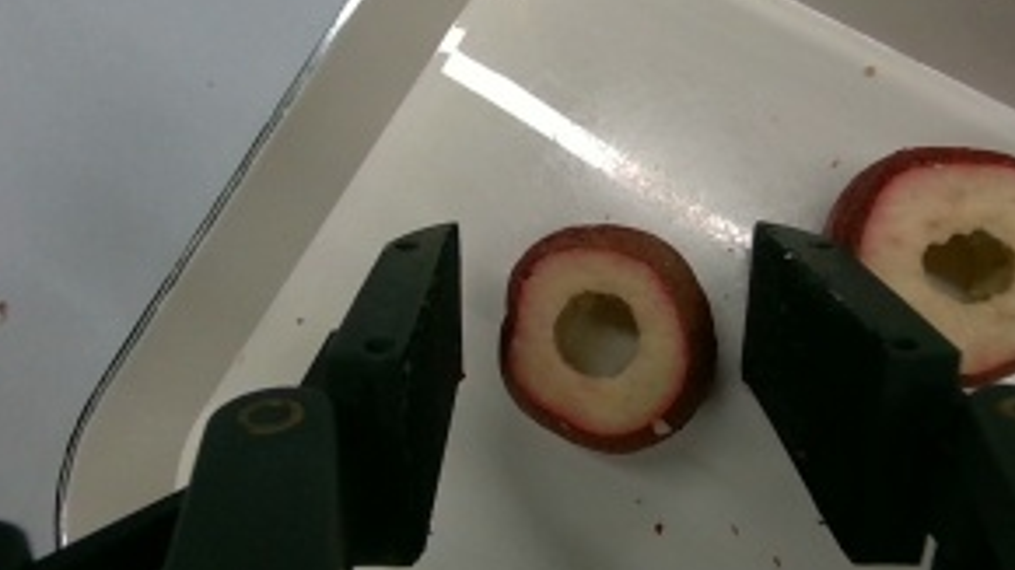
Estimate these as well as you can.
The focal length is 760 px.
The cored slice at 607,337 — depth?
The cored slice at 607,337 is at a depth of 10.1 centimeters.
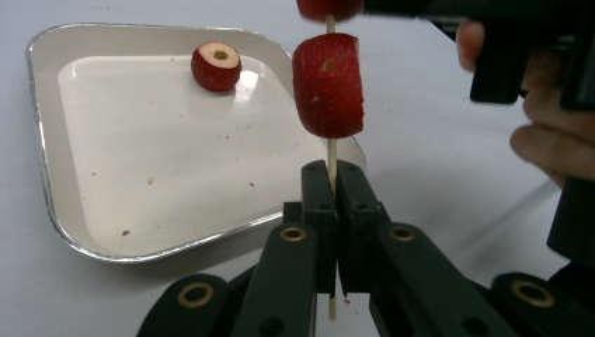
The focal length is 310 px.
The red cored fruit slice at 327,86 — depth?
The red cored fruit slice at 327,86 is at a depth of 7.6 centimeters.
